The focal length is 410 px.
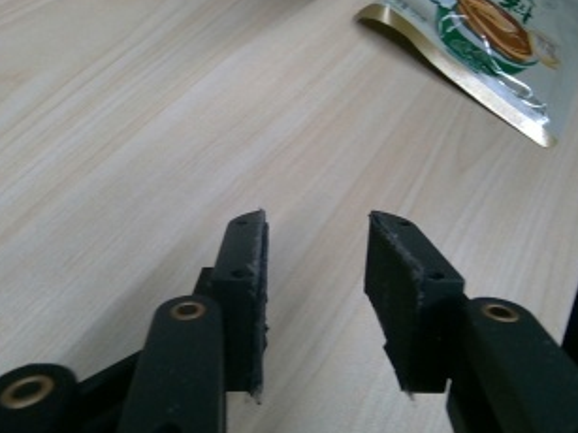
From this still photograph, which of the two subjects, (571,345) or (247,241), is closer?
(247,241)

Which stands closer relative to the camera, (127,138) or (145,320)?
(145,320)

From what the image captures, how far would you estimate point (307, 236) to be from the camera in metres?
0.16

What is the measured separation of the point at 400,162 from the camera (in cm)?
18.8

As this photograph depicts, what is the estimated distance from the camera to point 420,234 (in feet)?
0.31

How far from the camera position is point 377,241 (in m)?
0.10

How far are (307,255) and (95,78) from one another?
11.6 centimetres

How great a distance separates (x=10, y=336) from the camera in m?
0.12

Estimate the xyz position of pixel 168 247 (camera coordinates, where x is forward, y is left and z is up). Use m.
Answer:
(0.148, 0.044, -0.011)

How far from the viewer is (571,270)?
0.18 meters

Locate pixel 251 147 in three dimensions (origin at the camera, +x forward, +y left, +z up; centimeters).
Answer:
(17.3, 1.6, 2.9)

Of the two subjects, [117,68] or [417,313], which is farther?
[117,68]

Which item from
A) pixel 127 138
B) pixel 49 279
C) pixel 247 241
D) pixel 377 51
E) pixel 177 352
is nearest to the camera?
pixel 177 352

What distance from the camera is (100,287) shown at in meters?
0.14

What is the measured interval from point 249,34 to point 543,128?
6.28 inches

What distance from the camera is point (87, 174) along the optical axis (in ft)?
0.50

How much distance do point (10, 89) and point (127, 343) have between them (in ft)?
0.37

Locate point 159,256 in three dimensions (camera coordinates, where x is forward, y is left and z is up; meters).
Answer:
(0.146, 0.047, -0.015)

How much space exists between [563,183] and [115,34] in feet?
0.74

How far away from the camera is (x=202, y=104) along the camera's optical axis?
17.7 cm

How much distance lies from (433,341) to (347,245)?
0.286 feet

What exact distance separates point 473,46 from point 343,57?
0.07m

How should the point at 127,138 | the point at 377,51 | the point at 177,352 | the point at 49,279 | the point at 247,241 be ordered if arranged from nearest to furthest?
the point at 177,352 → the point at 247,241 → the point at 49,279 → the point at 127,138 → the point at 377,51
